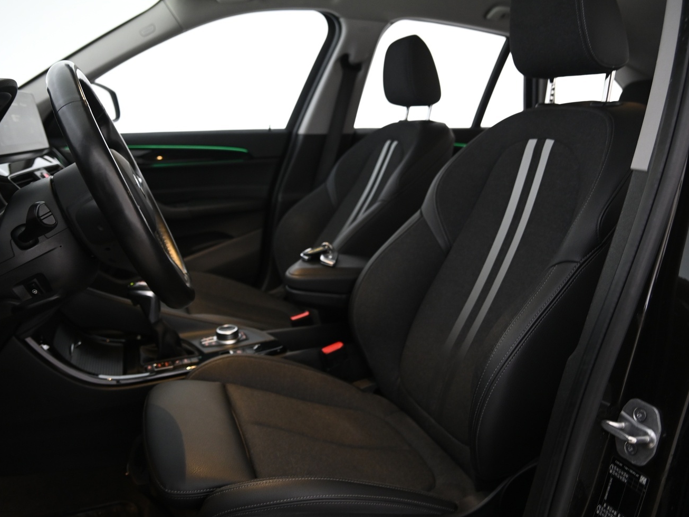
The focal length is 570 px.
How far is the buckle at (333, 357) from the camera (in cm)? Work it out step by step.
Edges: (321, 359), (345, 349)
Physical span ≈ 5.9 cm
Apparent span = sqrt((345 - 321)^2 + (359 - 349)^2) = 26 px
Distance from the camera = focal length * physical span / apparent span = 570 * 5.9 / 26 = 129.3 cm
